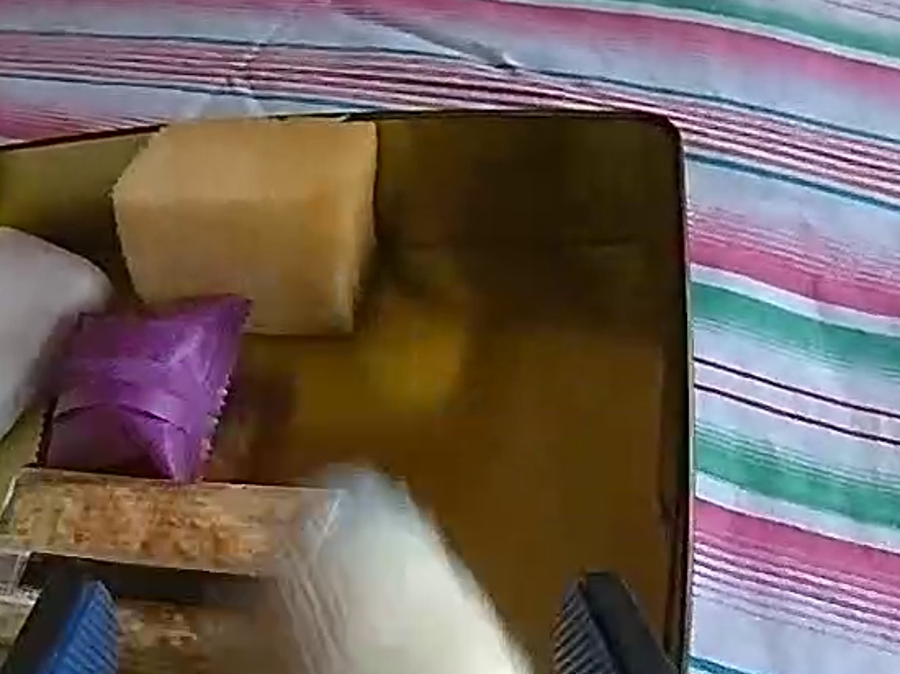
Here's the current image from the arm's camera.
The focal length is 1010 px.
If the image is split into two equal columns numbered 0 and 1 from the right, which holds the yellow sponge, column 1 or column 0?
Answer:
column 1
Suppose I mirror this picture across its vertical axis. Would the yellow sponge then appear on the right or left?
Answer:
right
Reading the image line by line, starting at the top like a page of text, which of the purple packet at pixel 151,385 or the yellow sponge comes earlier?
Answer:
the yellow sponge
